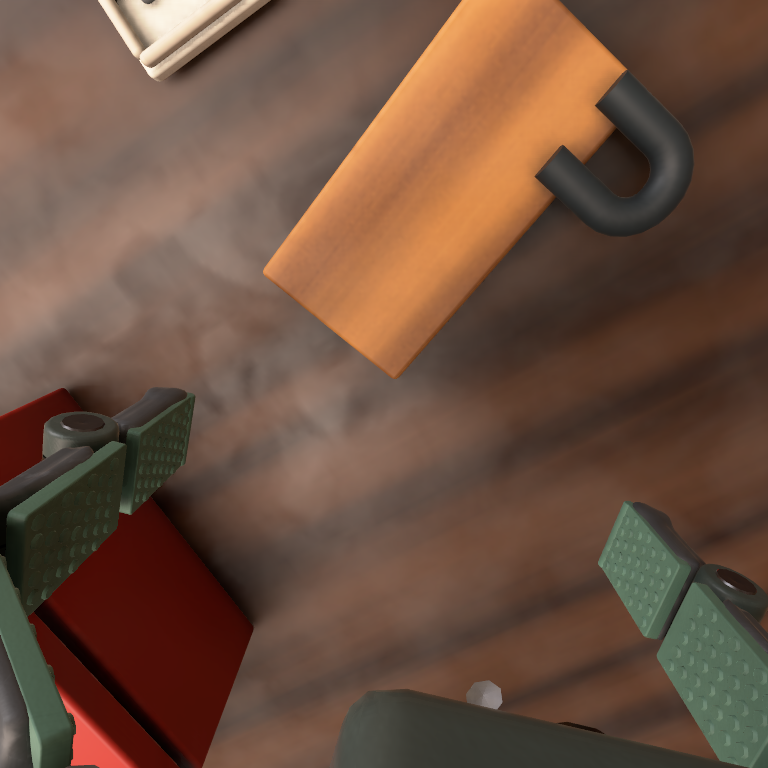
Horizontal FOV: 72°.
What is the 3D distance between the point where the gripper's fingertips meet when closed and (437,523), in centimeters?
7.2

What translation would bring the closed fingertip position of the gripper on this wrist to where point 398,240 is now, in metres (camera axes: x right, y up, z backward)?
(-0.001, 0.078, -0.004)

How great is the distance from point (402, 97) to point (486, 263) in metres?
0.057

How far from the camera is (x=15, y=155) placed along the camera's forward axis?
0.195 metres

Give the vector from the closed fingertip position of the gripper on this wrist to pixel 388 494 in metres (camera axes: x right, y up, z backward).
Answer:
(-0.004, -0.017, -0.060)

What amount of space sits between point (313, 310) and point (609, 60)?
11.8 centimetres

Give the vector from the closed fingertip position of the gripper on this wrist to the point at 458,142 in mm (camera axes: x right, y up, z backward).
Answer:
(17, 106, 5)

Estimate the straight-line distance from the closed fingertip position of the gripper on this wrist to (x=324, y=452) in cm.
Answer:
6.4

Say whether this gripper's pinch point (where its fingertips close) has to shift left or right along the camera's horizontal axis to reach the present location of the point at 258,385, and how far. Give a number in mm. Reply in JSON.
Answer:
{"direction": "left", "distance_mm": 58}

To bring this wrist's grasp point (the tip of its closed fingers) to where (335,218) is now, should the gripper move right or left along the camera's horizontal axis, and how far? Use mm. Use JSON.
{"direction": "left", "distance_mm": 22}

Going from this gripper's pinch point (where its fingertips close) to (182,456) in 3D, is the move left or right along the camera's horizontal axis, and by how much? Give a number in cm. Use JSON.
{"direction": "left", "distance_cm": 6.9}

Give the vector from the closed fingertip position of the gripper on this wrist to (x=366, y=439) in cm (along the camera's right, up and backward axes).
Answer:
(-1.4, 0.8, -5.3)

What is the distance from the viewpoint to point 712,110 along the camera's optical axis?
0.183m

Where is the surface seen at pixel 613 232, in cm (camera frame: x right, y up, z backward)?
(7.2, 4.8, -16.6)

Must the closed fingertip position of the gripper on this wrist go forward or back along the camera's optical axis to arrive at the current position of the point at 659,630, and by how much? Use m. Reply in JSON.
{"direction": "back", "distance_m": 0.028}

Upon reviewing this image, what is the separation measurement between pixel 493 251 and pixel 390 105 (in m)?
0.055

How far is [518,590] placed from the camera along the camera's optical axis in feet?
0.790

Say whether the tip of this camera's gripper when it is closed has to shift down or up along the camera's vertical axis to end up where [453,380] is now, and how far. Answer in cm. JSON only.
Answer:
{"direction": "up", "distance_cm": 3.2}

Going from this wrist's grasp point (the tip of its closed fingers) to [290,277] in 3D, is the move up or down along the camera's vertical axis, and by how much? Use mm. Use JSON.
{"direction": "up", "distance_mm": 67}

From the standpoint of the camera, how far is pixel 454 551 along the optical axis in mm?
236
